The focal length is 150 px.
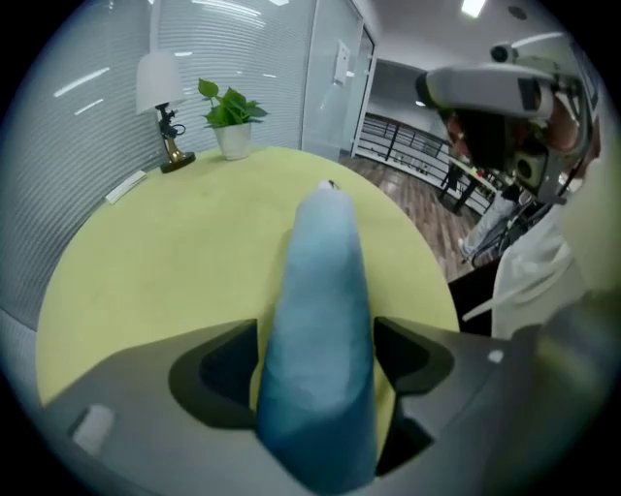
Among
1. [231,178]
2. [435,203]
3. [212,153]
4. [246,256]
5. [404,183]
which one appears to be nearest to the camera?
[246,256]

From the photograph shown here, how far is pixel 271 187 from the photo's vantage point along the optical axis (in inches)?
10.26

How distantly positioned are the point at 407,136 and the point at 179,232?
12.645 ft

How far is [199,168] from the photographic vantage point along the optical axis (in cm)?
32.3

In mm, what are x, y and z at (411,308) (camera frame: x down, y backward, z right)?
(69, -139, 111)

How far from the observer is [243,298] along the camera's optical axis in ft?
0.42

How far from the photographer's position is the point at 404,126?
2228 millimetres

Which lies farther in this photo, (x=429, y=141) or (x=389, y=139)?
(x=389, y=139)

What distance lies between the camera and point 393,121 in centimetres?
228.3

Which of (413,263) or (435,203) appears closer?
(413,263)

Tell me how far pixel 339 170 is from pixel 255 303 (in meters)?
0.35

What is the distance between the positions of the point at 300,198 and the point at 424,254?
0.22 m

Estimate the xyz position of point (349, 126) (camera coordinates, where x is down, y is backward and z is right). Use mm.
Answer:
(-2176, -2149, 660)

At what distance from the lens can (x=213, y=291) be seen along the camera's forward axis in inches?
5.03

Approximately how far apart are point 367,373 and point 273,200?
247 millimetres

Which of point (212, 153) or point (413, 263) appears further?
point (212, 153)

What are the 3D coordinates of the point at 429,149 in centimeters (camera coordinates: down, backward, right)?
(-202.4, -221.3, 240.5)

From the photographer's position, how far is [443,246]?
1379mm

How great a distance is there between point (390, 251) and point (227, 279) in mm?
204

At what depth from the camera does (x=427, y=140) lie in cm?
212.1

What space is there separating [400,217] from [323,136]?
70.47 inches

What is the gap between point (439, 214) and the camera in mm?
1816

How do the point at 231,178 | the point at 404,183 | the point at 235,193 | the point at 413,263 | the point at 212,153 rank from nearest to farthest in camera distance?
the point at 413,263, the point at 235,193, the point at 231,178, the point at 212,153, the point at 404,183
